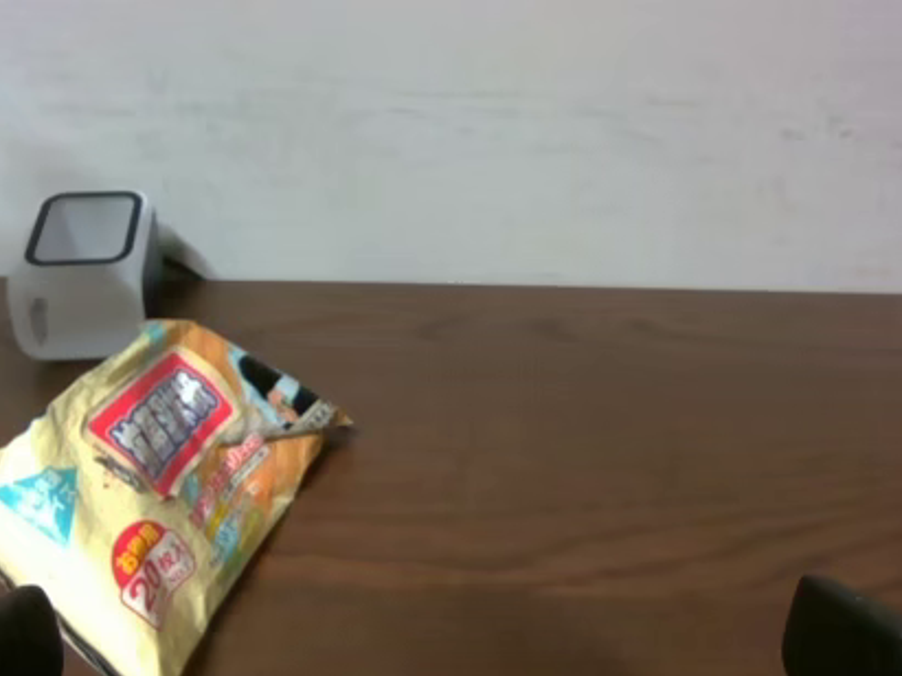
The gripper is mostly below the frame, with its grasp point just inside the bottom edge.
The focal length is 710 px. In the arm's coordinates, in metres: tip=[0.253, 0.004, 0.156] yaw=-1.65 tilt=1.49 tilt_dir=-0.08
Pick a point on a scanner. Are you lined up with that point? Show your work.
Scanner: pixel (84, 273)
Spot straight below the gripper: below the picture
Offset right in the picture ≈ -0.216 m
Offset up in the picture ≈ 0.371 m
Picture right, in the arm's axes = (cos(yaw), sin(yaw)) = (cos(-1.65), sin(-1.65)) = (-0.079, -0.997)
Picture up, in the arm's axes = (-sin(yaw), cos(yaw)) = (0.997, -0.079)
Move = offset right × picture right + offset up × picture up = -0.216 × (-0.079, -0.997) + 0.371 × (0.997, -0.079) = (0.387, 0.186) m
Goal = tip + move = (0.253, 0.004) + (0.387, 0.186) = (0.640, 0.190) m
Distance to move = √(0.387² + 0.186²) = 0.429 m
Lined up (within 0.02 m)? 0.429 ≥ 0.02, so no
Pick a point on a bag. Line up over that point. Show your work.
Bag: pixel (143, 494)
Spot straight below the gripper: below the picture
Offset right in the picture ≈ -0.112 m
Offset up in the picture ≈ 0.167 m
Picture right, in the arm's axes = (cos(yaw), sin(yaw)) = (cos(-1.65), sin(-1.65)) = (-0.079, -0.997)
Picture up, in the arm's axes = (-sin(yaw), cos(yaw)) = (0.997, -0.079)
Move = offset right × picture right + offset up × picture up = -0.112 × (-0.079, -0.997) + 0.167 × (0.997, -0.079) = (0.175, 0.098) m
Goal = tip + move = (0.253, 0.004) + (0.175, 0.098) = (0.428, 0.102) m
Distance to move = √(0.175² + 0.098²) = 0.201 m
Lined up to begin with (within 0.02 m)? 0.201 ≥ 0.02, so no
